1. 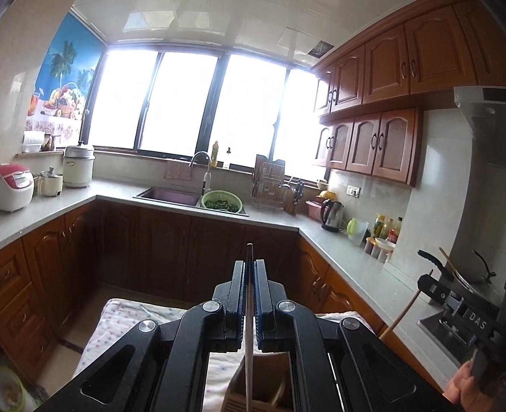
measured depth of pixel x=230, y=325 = 0.07 metres
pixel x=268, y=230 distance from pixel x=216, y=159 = 0.79 metres
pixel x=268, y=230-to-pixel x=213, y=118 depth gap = 0.48 metres
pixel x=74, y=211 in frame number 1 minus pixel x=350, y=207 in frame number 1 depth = -0.81 metres
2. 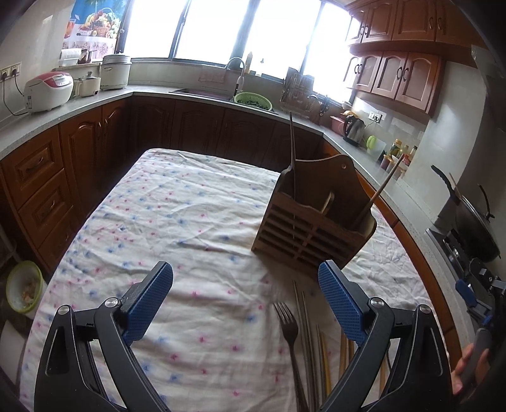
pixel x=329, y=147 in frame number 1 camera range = 1.63 metres
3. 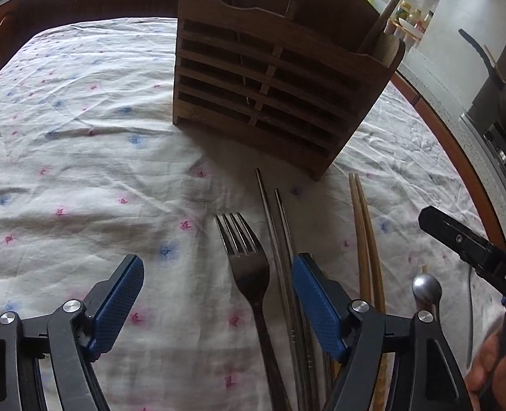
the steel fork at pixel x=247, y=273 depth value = 0.15 metres
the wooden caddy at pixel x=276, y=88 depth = 0.16 metres
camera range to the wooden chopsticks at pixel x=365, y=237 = 0.20 metres
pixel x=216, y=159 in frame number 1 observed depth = 1.75 metres
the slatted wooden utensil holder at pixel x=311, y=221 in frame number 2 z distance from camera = 0.24 metres
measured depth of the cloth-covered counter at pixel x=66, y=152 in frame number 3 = 0.15 metres
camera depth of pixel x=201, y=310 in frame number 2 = 0.21 metres
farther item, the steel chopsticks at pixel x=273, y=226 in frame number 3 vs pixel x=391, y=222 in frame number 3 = pixel x=391, y=222 in frame number 3
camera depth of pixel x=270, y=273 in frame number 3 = 0.16 metres
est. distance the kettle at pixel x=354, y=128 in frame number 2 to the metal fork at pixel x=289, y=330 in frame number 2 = 1.53 metres
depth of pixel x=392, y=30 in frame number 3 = 0.79 metres
